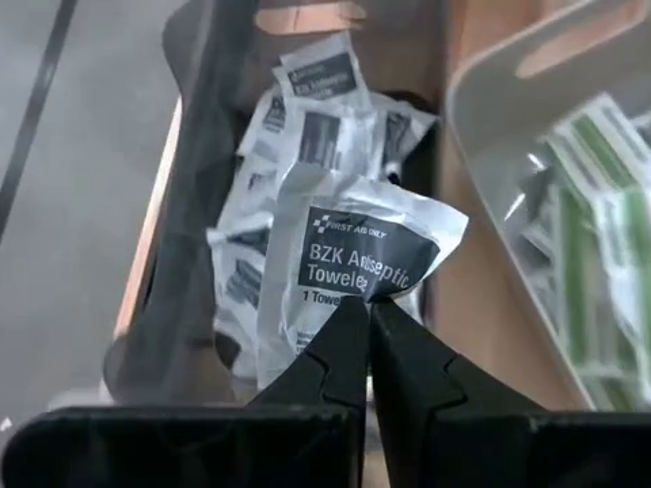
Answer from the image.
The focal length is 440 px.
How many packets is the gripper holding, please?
Just one packet.
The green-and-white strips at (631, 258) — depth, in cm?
17.0 cm.
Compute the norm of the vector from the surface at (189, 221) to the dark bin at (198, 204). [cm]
1.2 cm.
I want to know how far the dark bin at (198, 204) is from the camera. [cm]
25.2 cm.
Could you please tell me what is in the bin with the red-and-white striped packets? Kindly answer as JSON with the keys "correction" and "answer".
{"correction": "The striped packets are green and white, not red and white.", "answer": "The light-coloured bin holds the green-and-white striped packets."}
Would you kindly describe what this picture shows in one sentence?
A black gripper is holding a white packet with a dark label above a dark bin of similar packets, with a lighter bin of striped packets to the right.
